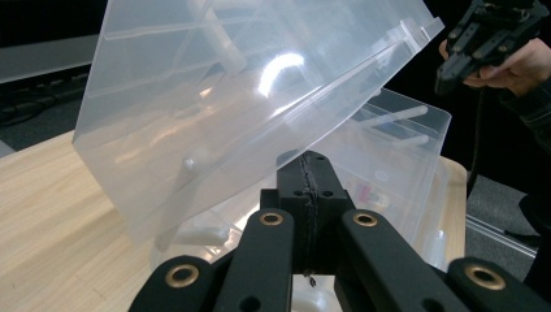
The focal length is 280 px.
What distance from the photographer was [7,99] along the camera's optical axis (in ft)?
5.42

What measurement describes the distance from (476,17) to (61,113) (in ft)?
6.50

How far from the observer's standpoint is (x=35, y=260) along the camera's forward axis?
28.8 centimetres

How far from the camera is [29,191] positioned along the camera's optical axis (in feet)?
1.16

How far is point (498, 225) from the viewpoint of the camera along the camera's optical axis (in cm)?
132.5

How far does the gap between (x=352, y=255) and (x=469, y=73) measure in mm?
304

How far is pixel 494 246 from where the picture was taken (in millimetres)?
1226

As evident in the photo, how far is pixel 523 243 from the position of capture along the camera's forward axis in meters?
1.26

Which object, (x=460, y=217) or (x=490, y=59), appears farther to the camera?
(x=460, y=217)

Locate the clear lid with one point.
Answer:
[280, 68]

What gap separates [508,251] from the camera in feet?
3.99

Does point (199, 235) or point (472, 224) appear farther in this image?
point (472, 224)

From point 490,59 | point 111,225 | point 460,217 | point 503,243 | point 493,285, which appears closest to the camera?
point 493,285

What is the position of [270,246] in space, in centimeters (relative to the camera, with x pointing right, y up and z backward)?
(-0.1, -2.0, -6.2)

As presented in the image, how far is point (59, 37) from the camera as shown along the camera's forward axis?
1.50 m

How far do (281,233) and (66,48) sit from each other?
197.1 cm

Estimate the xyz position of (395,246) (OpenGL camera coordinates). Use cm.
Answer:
(2.7, -2.0, -6.2)

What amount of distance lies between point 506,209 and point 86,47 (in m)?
2.46
